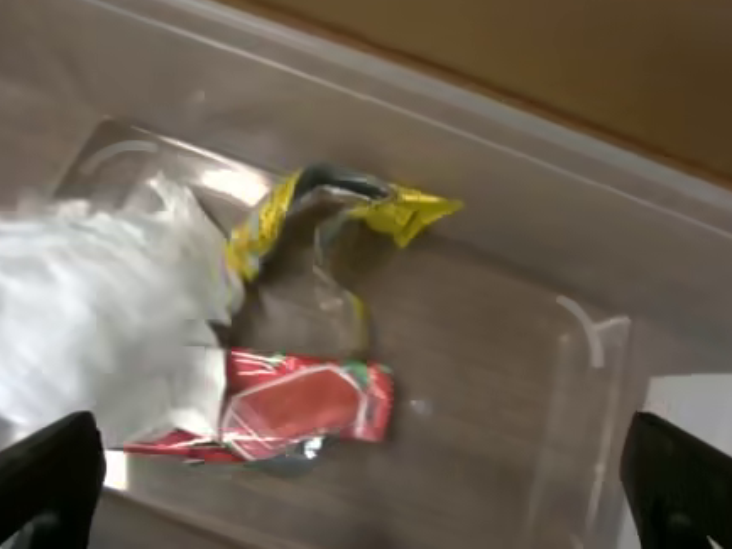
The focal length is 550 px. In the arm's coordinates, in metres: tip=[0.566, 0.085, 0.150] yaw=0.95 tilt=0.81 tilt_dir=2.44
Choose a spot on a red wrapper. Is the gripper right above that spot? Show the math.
Red wrapper: pixel (301, 411)
Going straight down, the gripper lands at: (335, 445)
Error right in the picture ≈ -0.015 m
Error up in the picture ≈ 0.014 m
Picture right, in the arm's axes = (cos(yaw), sin(yaw)) = (cos(0.95), sin(0.95)) = (0.582, 0.813)
Picture up, in the arm's axes = (-sin(yaw), cos(yaw)) = (-0.813, 0.582)
Move = error right * picture right + error up * picture up = -0.015 * (0.582, 0.813) + 0.014 * (-0.813, 0.582) = (-0.020, -0.004) m
New position = tip + move = (0.566, 0.085) + (-0.020, -0.004) = (0.546, 0.081) m
Distance to move = sqrt((-0.020)^2 + (-0.004)^2) = 0.02040 m
Lined up (within 0.02 m)? 0.02040 >= 0.02, so no
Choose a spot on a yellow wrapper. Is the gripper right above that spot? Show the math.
Yellow wrapper: pixel (404, 213)
Going straight down, the gripper lands at: (335, 445)
Error right in the picture ≈ 0.027 m
Error up in the picture ≈ 0.097 m
Picture right, in the arm's axes = (cos(yaw), sin(yaw)) = (cos(0.95), sin(0.95)) = (0.582, 0.813)
Picture up, in the arm's axes = (-sin(yaw), cos(yaw)) = (-0.813, 0.582)
Move = error right * picture right + error up * picture up = 0.027 * (0.582, 0.813) + 0.097 * (-0.813, 0.582) = (-0.063, 0.078) m
New position = tip + move = (0.566, 0.085) + (-0.063, 0.078) = (0.503, 0.163) m
Distance to move = sqrt((-0.063)^2 + 0.078^2) = 0.100 m
Lined up (within 0.02 m)? 0.100 >= 0.02, so no
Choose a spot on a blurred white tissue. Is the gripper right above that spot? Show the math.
Blurred white tissue: pixel (65, 338)
Going straight down, the gripper lands at: (335, 445)
Error right in the picture ≈ -0.099 m
Error up in the picture ≈ 0.035 m
Picture right, in the arm's axes = (cos(yaw), sin(yaw)) = (cos(0.95), sin(0.95)) = (0.582, 0.813)
Picture up, in the arm's axes = (-sin(yaw), cos(yaw)) = (-0.813, 0.582)
Move = error right * picture right + error up * picture up = -0.099 * (0.582, 0.813) + 0.035 * (-0.813, 0.582) = (-0.086, -0.060) m
New position = tip + move = (0.566, 0.085) + (-0.086, -0.060) = (0.480, 0.025) m
Distance to move = sqrt((-0.086)^2 + (-0.060)^2) = 0.105 m
Lined up (within 0.02 m)? 0.105 >= 0.02, so no
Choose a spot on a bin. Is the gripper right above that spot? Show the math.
Bin: pixel (705, 281)
Going straight down, the gripper lands at: (335, 445)
Error right in the picture ≈ 0.141 m
Error up in the picture ≈ 0.061 m
Picture right, in the arm's axes = (cos(yaw), sin(yaw)) = (cos(0.95), sin(0.95)) = (0.582, 0.813)
Picture up, in the arm's axes = (-sin(yaw), cos(yaw)) = (-0.813, 0.582)
Move = error right * picture right + error up * picture up = 0.141 * (0.582, 0.813) + 0.061 * (-0.813, 0.582) = (0.032, 0.150) m
New position = tip + move = (0.566, 0.085) + (0.032, 0.150) = (0.598, 0.235) m
Distance to move = sqrt(0.032^2 + 0.150^2) = 0.153 m
Lined up (within 0.02 m)? 0.153 >= 0.02, so no
